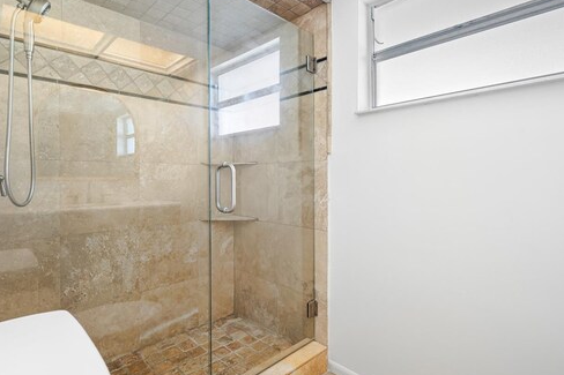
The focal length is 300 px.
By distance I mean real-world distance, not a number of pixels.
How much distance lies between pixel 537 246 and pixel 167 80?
224cm

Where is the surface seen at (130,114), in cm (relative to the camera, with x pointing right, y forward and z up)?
(-99, 190, 48)

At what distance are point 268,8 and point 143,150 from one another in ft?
4.19

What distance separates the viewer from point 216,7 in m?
1.67

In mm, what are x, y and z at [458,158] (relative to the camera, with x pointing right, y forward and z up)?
(833, 1440, 142)

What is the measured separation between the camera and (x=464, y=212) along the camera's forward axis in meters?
1.44

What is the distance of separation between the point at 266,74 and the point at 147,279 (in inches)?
62.4

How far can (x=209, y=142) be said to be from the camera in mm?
1926

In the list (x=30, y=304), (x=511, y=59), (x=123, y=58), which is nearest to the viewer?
(x=511, y=59)

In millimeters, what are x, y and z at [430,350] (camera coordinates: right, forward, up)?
(749, 1577, -820)

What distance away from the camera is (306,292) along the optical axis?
2088 mm

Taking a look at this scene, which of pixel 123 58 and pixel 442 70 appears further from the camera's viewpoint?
pixel 123 58

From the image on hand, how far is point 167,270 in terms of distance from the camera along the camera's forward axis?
208 cm

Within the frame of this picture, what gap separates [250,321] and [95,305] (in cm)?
99

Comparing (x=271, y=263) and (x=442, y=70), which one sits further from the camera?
(x=271, y=263)

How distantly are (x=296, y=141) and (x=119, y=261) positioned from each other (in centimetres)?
139

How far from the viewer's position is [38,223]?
159 centimetres

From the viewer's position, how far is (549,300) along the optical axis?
125 cm

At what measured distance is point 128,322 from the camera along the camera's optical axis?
1933mm

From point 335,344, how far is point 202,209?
1250 mm

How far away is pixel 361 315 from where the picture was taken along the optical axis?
6.08 ft

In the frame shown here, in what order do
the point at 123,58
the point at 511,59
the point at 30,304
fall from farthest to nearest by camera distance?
the point at 123,58 → the point at 30,304 → the point at 511,59

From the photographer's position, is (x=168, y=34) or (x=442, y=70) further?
(x=168, y=34)
